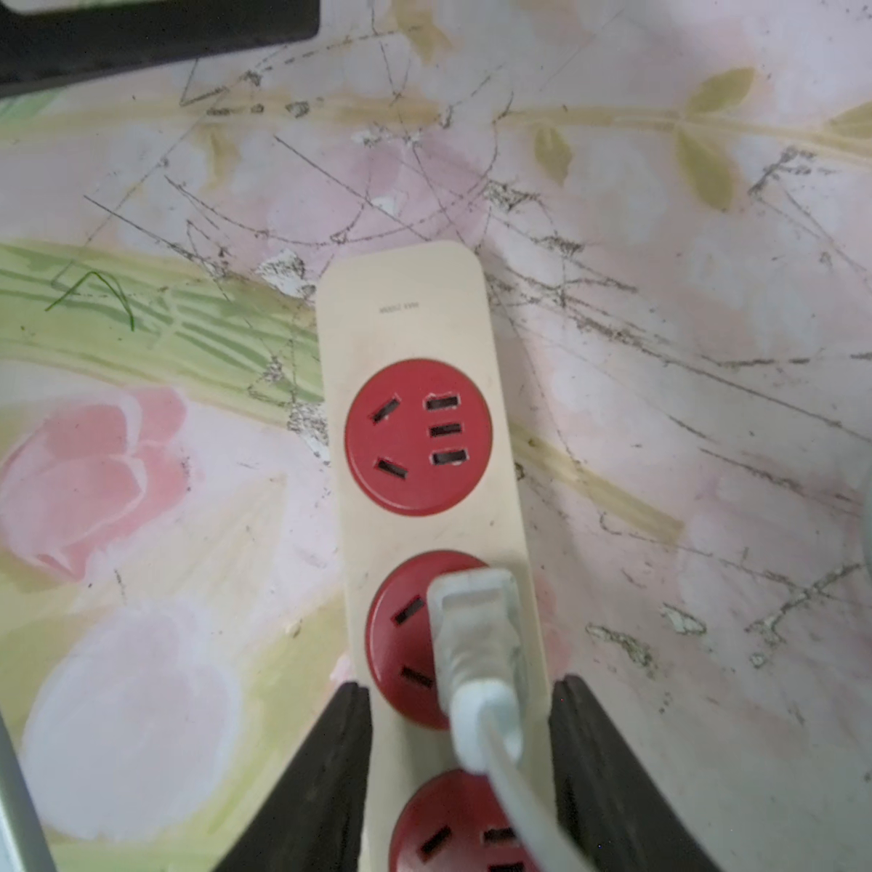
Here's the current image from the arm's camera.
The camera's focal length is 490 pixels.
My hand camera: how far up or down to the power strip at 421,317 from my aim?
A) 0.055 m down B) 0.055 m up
B) 0.055 m up
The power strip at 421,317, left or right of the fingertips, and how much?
0.010 m to the left
